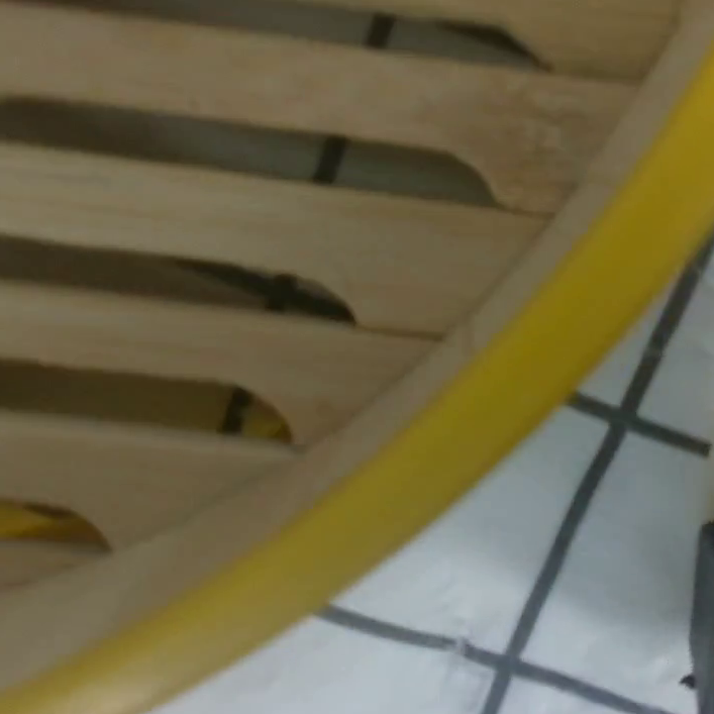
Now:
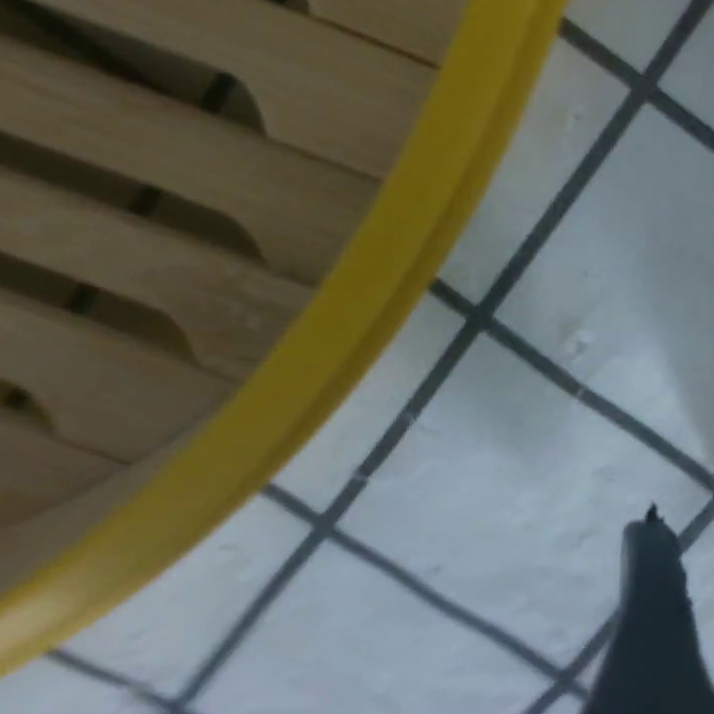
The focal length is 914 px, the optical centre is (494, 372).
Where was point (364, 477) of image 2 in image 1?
[657, 350]
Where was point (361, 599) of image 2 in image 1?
[680, 497]
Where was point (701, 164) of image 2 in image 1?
out of view
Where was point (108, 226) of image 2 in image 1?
[371, 64]
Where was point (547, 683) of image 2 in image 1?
out of view
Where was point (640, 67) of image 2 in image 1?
out of view
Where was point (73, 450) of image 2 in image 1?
[378, 338]
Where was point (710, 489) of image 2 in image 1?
out of view
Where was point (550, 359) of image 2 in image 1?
out of view
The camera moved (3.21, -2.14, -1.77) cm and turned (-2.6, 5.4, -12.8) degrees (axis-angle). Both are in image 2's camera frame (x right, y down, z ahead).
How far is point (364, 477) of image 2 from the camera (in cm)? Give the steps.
Match in image 1: (657, 350)
Lens distortion: small
Without the rotation = (657, 350) rotated by (2.6, -5.4, 12.8) degrees = (576, 336)
Disparity in x = 576 - 364 = 212 px
Pixels from centre = 576 - 494 = 82 px
Depth = (focal length * move right - pixels from centre * move ahead) / disparity = (914 * 3.21 - 82 * (-1.77)) / 212 = (2933.94 - (-145.14)) / 212 = 3079.08 / 212 = 14.5 cm
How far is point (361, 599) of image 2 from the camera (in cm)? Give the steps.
Match in image 1: (680, 497)
Lens distortion: small
Without the rotation = (680, 497) rotated by (2.6, -5.4, 12.8) degrees = (565, 482)
Disparity in x = 565 - 361 = 204 px
Pixels from centre = 565 - 494 = 71 px
Depth = (focal length * move right - pixels from centre * move ahead) / disparity = (914 * 3.21 - 71 * (-1.77)) / 204 = (2933.94 - (-125.67)) / 204 = 3059.61 / 204 = 15.0 cm
